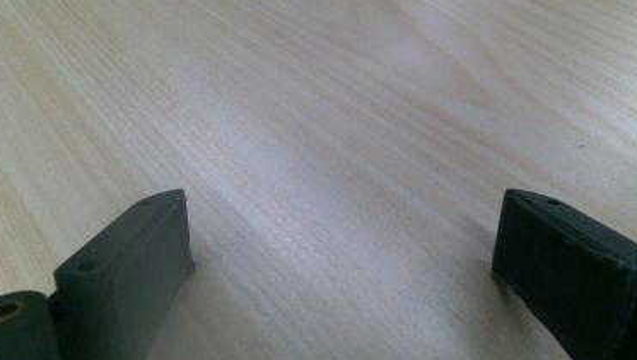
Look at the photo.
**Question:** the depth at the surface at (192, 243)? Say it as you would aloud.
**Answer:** Ten centimetres

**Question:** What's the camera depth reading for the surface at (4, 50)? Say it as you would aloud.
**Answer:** Fourteen centimetres

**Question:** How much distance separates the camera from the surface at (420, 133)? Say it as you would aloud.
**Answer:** Twelve centimetres

